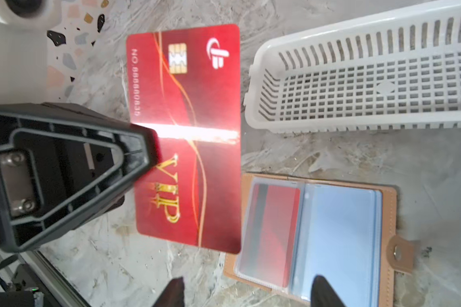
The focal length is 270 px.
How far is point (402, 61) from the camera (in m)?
0.272
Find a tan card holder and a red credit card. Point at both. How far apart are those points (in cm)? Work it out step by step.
Tan card holder: pixel (338, 232), depth ~ 24.1 cm
Red credit card: pixel (197, 98), depth ~ 11.1 cm
Offset in the image plane ~ 13.8 cm
Depth offset = 24.1 - 11.1 = 13.0 cm
Total distance = sqrt(offset in the image plane**2 + depth offset**2) = sqrt(13.8**2 + 13.0**2) = 19.0 cm
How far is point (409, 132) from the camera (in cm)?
24.8
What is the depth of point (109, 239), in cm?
39.5
